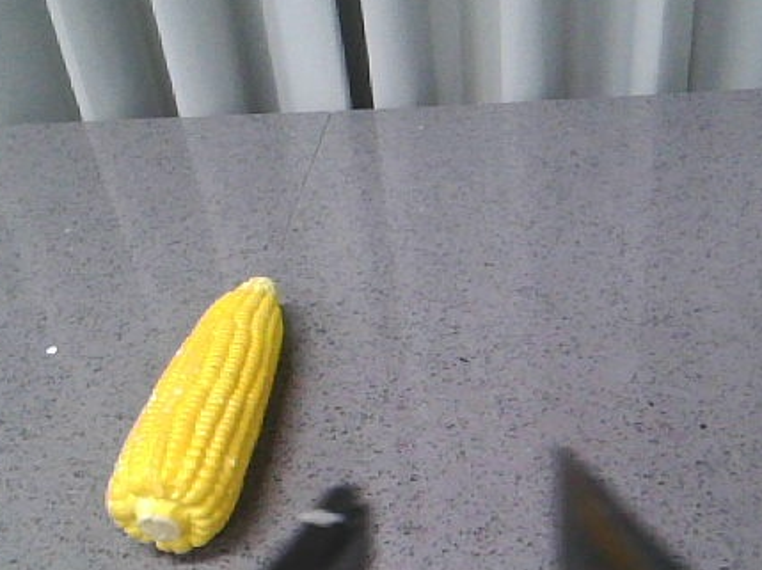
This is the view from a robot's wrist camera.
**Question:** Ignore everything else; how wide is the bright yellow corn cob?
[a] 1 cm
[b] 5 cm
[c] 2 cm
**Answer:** b

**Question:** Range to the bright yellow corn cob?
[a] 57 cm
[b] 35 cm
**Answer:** b

